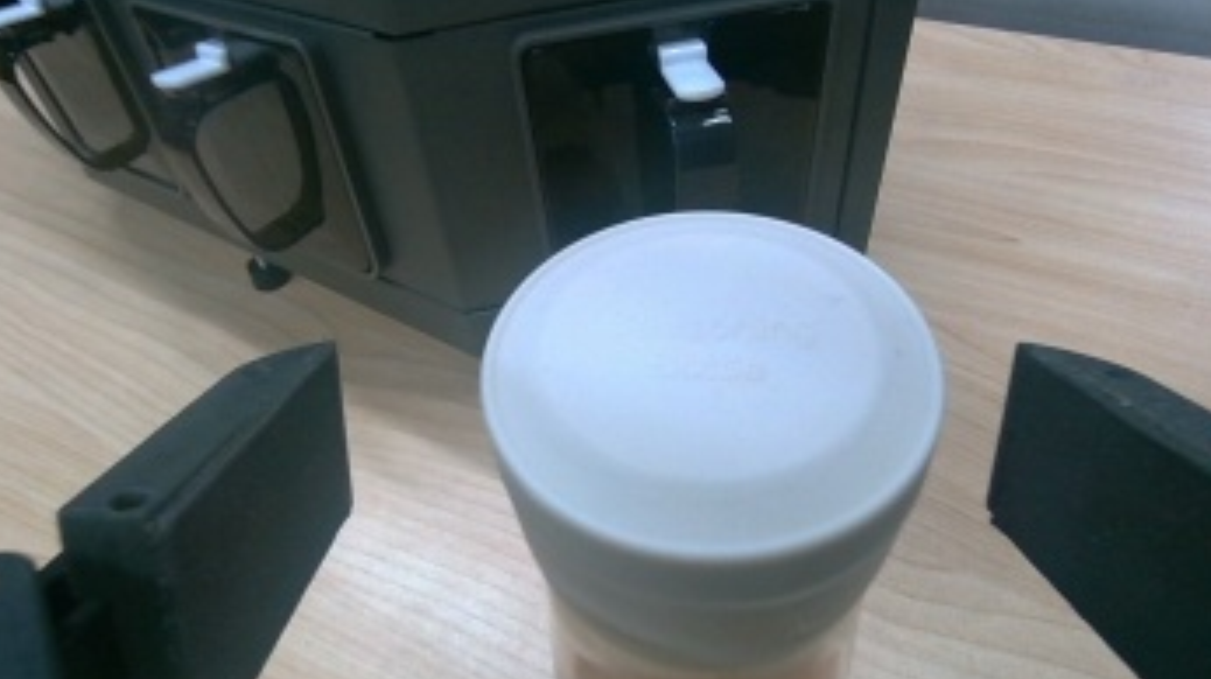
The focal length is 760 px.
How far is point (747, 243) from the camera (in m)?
0.123
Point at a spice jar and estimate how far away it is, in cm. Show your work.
Location: (712, 484)
Opposite edges: (505, 477), (922, 477)
Apparent size = 922 − 505 = 417 px
True size ≈ 5.2 cm
Depth = focal length × true size ÷ apparent size = 760 × 5.2 ÷ 417 = 9.5 cm
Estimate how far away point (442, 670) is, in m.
0.224
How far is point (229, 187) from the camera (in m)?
0.252
